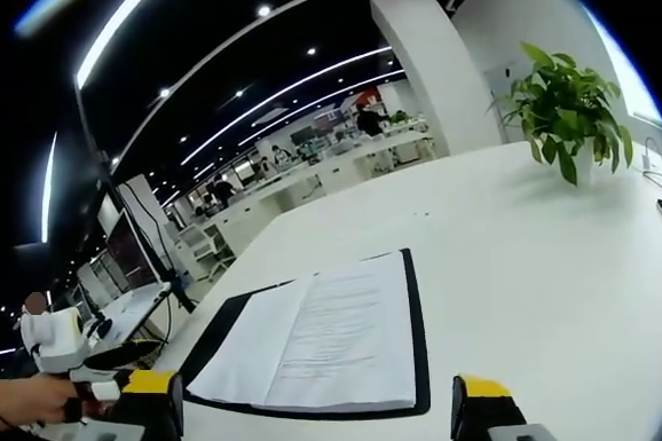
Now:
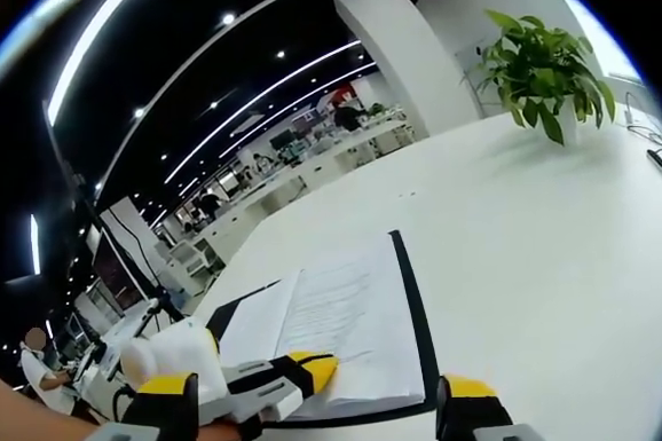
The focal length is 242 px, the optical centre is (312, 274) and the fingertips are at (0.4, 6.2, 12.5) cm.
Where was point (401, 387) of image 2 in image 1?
[397, 391]
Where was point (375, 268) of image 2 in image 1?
[384, 282]
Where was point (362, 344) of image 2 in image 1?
[365, 349]
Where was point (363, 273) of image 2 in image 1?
[373, 285]
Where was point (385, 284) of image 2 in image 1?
[391, 298]
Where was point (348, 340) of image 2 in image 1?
[353, 345]
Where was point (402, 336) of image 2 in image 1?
[402, 346]
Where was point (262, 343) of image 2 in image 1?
[272, 337]
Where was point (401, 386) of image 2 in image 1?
[397, 391]
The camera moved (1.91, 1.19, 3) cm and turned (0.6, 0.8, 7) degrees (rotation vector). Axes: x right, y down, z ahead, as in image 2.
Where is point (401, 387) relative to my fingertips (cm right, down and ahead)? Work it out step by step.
Match in image 1: (397, 391)
Lens distortion: too large to triangulate
Depth ≈ 18.3 cm
Right of the camera ≈ 7.7 cm
Down from the camera ≈ 9.7 cm
Offset = (right, down, depth) - fingertips = (7.7, 9.7, 18.3) - (0.4, 6.2, 12.5) = (7.3, 3.5, 5.8) cm
Would the fingertips close on that exact spot? no
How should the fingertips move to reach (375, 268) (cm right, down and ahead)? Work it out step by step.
Match in image 1: (384, 282)
Lens distortion: small
Corrected for the turn = (384, 282) rotated by (-0.6, -0.8, -7) degrees = (381, 276)
Parallax in y = 276 - 268 = 8 px, too small to triangulate
Depth ≈ 35.0 cm
Right of the camera ≈ 9.3 cm
Down from the camera ≈ -0.9 cm
Offset = (right, down, depth) - fingertips = (9.3, -0.9, 35.0) - (0.4, 6.2, 12.5) = (8.9, -7.1, 22.5) cm
Would the fingertips close on that exact spot? no
